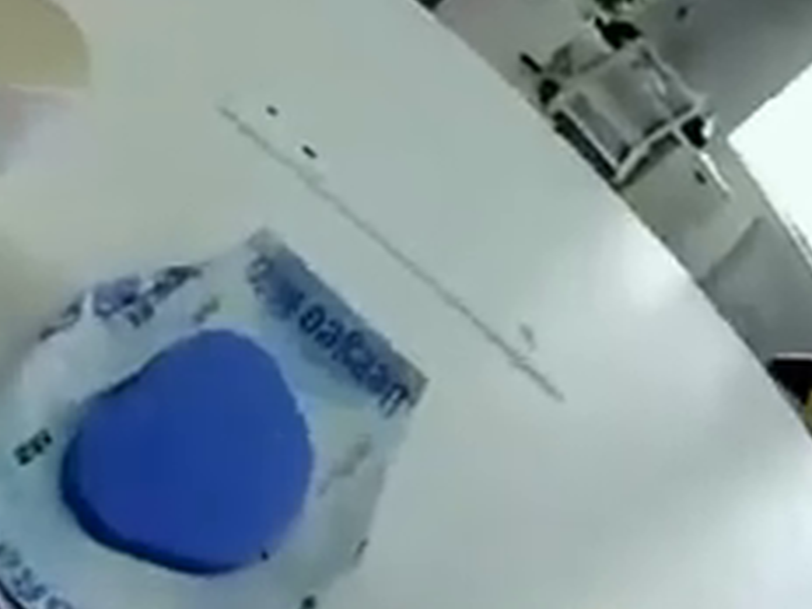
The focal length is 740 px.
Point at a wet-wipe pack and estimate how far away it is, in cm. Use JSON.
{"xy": [166, 600], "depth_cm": 20.3}
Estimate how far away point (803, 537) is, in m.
0.74
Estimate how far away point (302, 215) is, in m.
0.40
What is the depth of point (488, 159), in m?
0.67
